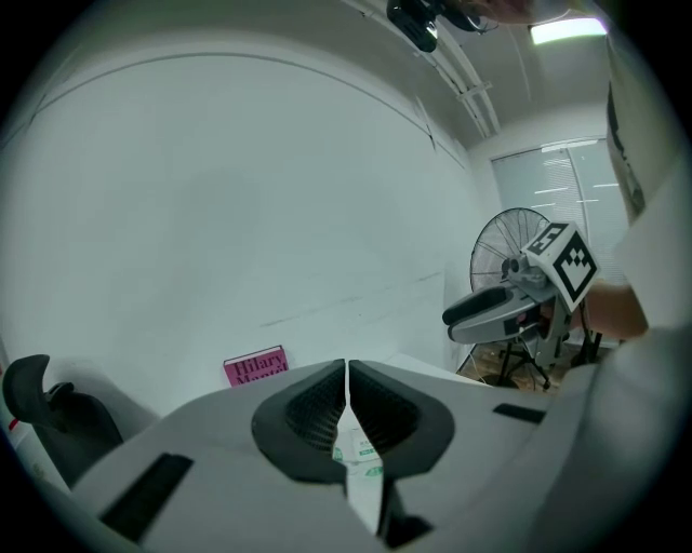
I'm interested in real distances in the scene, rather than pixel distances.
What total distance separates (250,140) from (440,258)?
3.612ft

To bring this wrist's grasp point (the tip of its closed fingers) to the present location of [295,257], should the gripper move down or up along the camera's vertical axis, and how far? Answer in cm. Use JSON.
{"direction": "up", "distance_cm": 11.0}

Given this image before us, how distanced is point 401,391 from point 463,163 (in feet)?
8.01

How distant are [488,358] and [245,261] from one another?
7.402 feet

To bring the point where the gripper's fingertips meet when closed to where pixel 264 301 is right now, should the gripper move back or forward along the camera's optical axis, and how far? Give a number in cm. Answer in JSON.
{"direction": "forward", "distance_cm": 29.4}

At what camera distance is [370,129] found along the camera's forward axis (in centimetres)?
62.4

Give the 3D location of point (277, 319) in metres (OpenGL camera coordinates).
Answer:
(-0.186, -0.115, -0.422)

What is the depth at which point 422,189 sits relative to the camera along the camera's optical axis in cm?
84.5

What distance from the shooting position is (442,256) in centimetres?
96.4

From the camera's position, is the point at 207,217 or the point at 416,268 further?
the point at 416,268

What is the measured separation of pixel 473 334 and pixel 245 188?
0.55m

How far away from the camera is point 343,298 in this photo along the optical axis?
542 mm

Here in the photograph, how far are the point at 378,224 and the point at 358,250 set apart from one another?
0.16 metres

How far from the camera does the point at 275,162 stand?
406 mm

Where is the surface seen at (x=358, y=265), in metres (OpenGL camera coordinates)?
(0.047, 0.044, -0.577)

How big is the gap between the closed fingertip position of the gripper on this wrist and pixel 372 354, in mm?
580

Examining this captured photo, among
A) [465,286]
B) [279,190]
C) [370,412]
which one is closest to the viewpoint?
[370,412]

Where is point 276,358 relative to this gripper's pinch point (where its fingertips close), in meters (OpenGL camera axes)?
(-0.192, -0.163, -0.282)

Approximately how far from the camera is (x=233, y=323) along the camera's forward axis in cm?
35.7

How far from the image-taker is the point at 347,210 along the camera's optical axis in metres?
0.55

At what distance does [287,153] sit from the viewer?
0.42 m

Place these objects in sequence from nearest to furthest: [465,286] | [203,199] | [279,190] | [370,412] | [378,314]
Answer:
[370,412] < [203,199] < [279,190] < [378,314] < [465,286]

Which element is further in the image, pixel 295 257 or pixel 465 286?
pixel 465 286

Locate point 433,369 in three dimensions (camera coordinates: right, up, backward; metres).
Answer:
(0.344, -0.364, -0.544)

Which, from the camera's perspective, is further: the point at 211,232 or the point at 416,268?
the point at 416,268

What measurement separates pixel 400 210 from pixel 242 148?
669 millimetres

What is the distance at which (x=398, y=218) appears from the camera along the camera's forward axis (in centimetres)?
70.8
